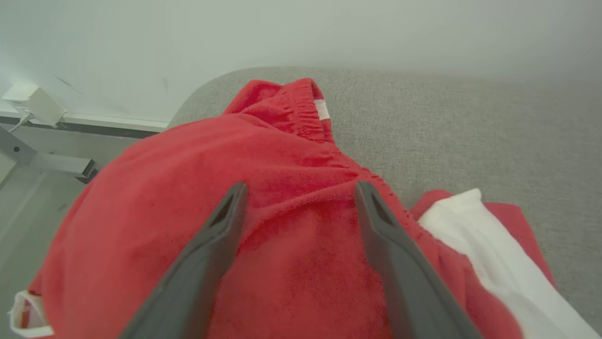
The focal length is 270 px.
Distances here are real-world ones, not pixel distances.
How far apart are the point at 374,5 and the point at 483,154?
0.729 feet

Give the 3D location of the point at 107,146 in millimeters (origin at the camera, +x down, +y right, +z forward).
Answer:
(-53, -452, 614)

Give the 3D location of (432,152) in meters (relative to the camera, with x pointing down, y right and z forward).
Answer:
(-0.013, 0.098, 0.199)

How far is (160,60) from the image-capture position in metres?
0.420

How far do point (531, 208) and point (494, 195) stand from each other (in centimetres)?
2.2

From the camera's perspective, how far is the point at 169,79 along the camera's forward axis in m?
0.446

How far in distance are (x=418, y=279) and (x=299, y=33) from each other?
1.167 ft

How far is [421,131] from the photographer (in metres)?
0.214

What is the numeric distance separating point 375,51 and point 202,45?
0.796 ft

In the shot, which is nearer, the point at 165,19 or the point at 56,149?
the point at 165,19

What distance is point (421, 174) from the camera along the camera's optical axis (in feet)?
0.613

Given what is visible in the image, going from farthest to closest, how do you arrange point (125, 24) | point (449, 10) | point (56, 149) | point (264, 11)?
point (56, 149) → point (125, 24) → point (264, 11) → point (449, 10)

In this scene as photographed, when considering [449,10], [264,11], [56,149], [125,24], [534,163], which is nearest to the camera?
[534,163]

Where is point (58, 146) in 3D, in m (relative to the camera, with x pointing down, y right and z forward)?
(-0.056, -0.591, 0.627)

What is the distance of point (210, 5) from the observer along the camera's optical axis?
345mm

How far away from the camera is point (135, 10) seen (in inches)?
14.30

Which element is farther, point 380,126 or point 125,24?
point 125,24

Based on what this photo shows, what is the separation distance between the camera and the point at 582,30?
293mm

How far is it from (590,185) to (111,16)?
55.5cm

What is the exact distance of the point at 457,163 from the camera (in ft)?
0.625

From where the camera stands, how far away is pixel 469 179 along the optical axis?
0.180 meters

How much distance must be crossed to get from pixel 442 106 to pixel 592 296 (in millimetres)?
162

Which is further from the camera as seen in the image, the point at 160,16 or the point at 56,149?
the point at 56,149
